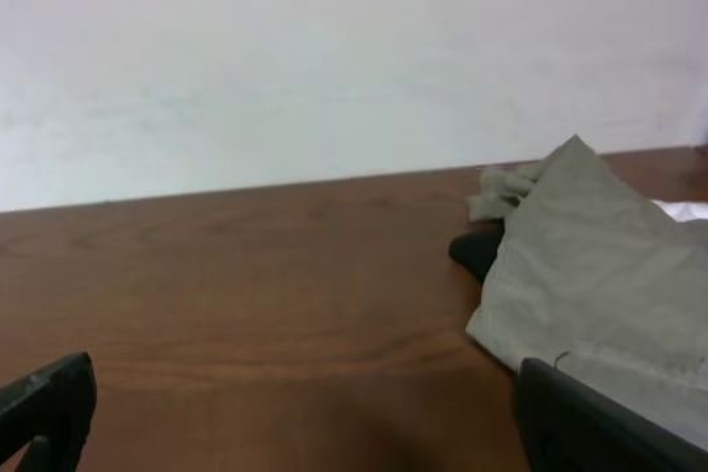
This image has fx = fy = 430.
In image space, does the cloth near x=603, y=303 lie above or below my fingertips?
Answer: Above.
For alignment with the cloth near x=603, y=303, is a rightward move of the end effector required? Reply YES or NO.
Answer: YES.
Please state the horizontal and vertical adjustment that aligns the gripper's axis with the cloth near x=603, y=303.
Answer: Right 8.6 inches, down 4.1 inches.
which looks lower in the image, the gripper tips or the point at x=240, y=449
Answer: The point at x=240, y=449.
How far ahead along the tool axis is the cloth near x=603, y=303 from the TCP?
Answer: About 7.5 inches.
